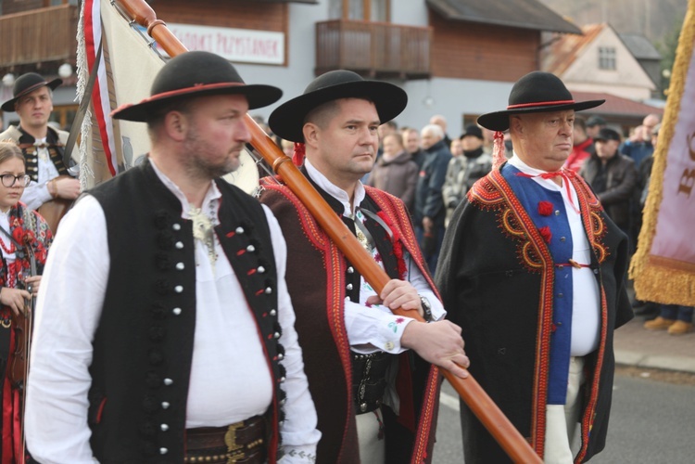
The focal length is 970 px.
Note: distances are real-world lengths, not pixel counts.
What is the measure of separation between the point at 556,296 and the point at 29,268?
2569mm

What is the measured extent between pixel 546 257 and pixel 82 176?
6.46 feet

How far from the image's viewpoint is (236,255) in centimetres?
268

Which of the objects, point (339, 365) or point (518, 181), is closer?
point (339, 365)

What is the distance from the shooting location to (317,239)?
11.3 ft

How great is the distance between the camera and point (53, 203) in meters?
6.06

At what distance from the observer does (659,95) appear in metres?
56.7

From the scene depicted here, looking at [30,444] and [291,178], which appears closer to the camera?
[30,444]

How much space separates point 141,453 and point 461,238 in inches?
87.8

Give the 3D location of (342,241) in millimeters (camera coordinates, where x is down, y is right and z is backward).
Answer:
(33, -18, -3326)

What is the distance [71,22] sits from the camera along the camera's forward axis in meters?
22.9

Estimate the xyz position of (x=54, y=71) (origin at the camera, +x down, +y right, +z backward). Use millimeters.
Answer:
(-4105, -7531, -24828)

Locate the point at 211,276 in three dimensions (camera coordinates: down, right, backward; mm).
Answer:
(119, -367, -2613)

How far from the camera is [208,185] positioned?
2693 mm

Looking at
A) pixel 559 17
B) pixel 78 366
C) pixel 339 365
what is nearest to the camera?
pixel 78 366

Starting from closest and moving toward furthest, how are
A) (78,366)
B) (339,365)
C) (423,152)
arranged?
(78,366) < (339,365) < (423,152)

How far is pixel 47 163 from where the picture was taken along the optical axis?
6.28 m

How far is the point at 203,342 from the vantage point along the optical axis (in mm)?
2543

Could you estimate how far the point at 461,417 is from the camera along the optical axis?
441cm

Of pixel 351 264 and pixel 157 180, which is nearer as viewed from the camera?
pixel 157 180

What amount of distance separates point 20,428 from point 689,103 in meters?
3.53

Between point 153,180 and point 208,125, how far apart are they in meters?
0.21

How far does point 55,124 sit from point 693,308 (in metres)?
6.21
